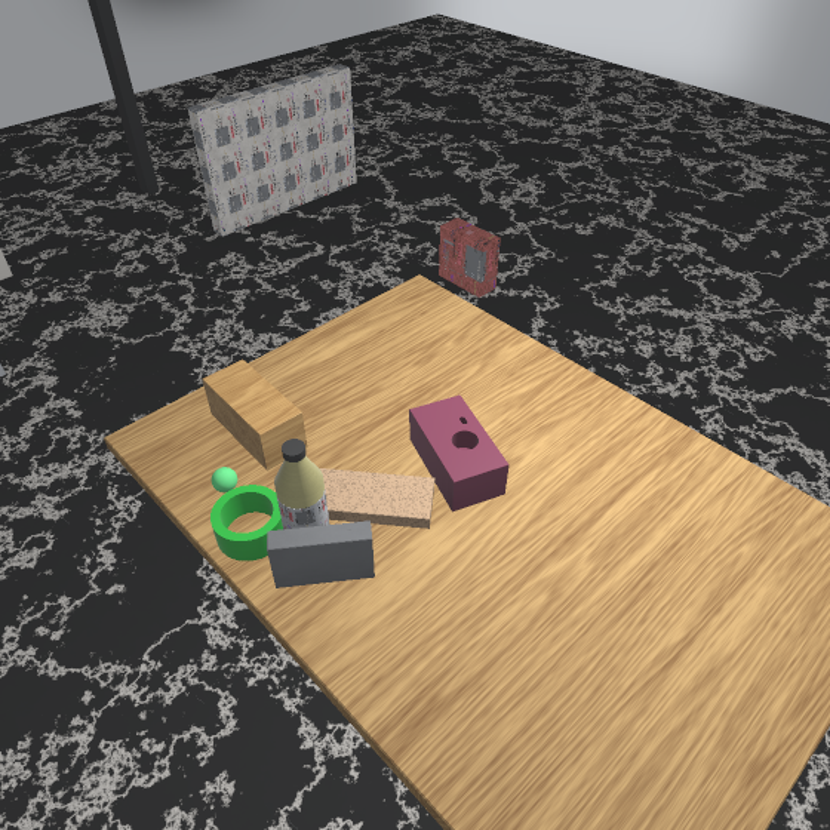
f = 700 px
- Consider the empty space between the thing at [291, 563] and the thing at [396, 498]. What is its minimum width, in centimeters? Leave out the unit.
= 6.3
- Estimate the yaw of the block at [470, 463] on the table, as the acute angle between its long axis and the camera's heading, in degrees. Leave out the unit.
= 23
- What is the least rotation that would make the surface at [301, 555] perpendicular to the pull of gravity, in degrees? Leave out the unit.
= 90
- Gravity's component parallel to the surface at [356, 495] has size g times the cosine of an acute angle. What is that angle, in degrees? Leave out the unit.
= 90
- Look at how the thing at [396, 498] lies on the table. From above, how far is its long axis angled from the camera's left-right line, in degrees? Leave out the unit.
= 6
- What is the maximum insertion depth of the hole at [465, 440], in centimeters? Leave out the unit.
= 3.9
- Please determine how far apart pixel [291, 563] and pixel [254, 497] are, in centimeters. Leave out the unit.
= 15.3
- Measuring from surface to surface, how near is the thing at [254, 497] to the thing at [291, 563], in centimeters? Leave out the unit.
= 2.9
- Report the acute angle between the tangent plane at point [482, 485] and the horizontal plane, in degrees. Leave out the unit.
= 90
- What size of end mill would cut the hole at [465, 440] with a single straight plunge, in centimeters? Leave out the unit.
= 4.2
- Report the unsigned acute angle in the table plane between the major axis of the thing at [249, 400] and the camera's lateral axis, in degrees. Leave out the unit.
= 48
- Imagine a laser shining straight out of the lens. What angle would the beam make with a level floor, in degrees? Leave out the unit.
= 43
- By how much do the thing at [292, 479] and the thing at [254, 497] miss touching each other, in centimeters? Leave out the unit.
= 0.7
